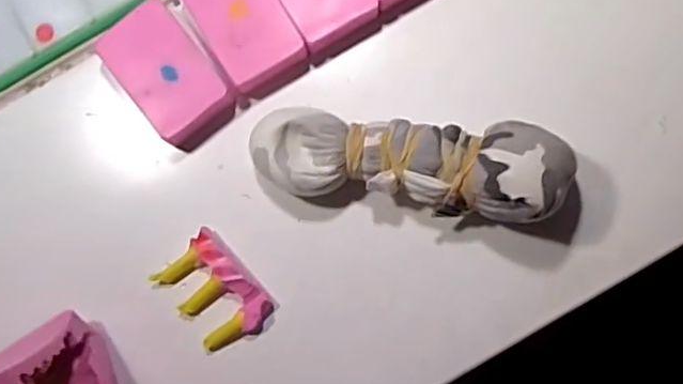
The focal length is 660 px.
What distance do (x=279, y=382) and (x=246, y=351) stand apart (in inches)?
0.96

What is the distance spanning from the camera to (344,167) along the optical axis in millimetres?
334

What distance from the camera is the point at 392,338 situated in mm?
347

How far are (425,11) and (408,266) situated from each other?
0.142m

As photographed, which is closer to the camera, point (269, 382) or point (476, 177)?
point (476, 177)

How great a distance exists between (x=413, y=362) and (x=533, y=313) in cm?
6.7

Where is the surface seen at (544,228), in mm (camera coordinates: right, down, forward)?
(108, 19, 348)

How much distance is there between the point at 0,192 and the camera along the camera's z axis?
17.18 inches

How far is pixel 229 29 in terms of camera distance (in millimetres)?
353

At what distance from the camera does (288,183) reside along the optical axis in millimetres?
336

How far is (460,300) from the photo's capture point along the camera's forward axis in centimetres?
34.5

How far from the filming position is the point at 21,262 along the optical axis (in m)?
0.484

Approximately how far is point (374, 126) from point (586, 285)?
0.445 ft

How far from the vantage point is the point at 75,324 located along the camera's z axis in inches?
13.21

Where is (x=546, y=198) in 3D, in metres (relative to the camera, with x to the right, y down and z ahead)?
(0.095, 0.003, 0.305)

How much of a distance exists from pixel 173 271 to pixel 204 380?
0.061m

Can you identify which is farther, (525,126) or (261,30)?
(261,30)

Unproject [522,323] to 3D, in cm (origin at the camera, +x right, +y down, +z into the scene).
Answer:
(9.3, 6.8, 33.8)

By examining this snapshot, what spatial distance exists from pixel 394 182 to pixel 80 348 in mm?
180

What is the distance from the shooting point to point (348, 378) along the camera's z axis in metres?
0.346
